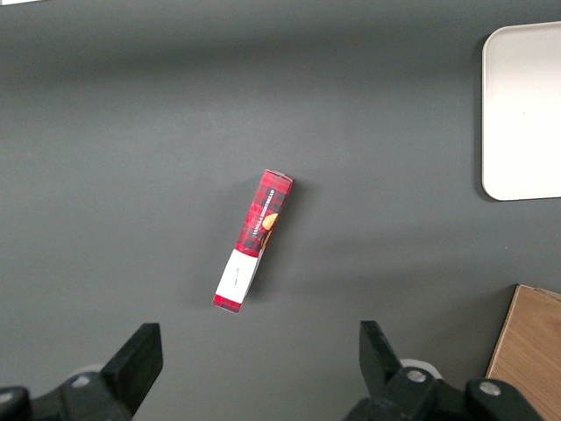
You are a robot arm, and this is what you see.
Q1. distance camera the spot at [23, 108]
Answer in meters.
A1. approximately 0.549 m

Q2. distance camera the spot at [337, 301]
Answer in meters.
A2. approximately 0.577 m

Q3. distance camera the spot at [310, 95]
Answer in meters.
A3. approximately 0.535 m

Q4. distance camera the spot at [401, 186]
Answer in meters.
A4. approximately 0.548 m

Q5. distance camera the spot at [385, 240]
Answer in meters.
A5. approximately 0.561 m

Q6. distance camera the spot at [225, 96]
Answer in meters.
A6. approximately 0.539 m

